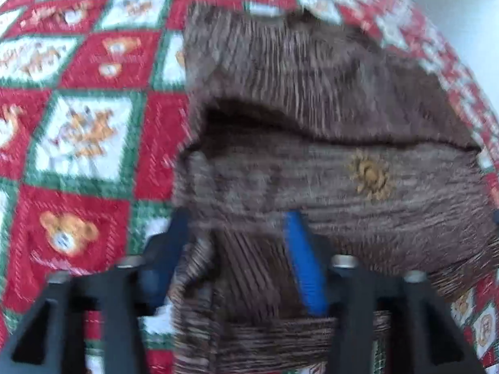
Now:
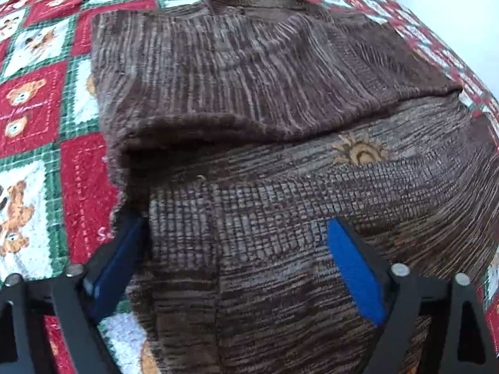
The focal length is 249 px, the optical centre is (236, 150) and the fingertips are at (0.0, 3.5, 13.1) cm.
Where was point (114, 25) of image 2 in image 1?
[207, 15]
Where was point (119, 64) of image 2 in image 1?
[206, 48]
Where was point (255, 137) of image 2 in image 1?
[293, 129]
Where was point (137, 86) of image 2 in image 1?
[219, 68]
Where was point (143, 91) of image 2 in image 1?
[222, 73]
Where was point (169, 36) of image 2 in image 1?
[249, 37]
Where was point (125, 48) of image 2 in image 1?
[214, 36]
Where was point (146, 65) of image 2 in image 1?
[228, 55]
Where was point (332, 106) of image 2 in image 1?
[358, 126]
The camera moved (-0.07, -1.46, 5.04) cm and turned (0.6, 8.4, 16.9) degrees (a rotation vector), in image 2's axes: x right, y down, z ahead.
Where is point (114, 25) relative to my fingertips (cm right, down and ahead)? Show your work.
In image 1: (207, 15)
Lens distortion: too large to triangulate
Depth by eye ≈ 16.6 cm
Right of the camera ≈ -9.9 cm
Down from the camera ≈ -10.2 cm
Offset = (right, down, depth) − fingertips = (-9.9, -10.2, 16.6) − (0.0, 3.5, 13.1) = (-9.9, -13.7, 3.5) cm
Between the fingers? no
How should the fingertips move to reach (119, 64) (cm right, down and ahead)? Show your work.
In image 1: (206, 48)
Lens distortion: too large to triangulate
Depth by eye ≈ 14.7 cm
Right of the camera ≈ -7.9 cm
Down from the camera ≈ -5.8 cm
Offset = (right, down, depth) − fingertips = (-7.9, -5.8, 14.7) − (0.0, 3.5, 13.1) = (-7.9, -9.3, 1.6) cm
Between the fingers? no
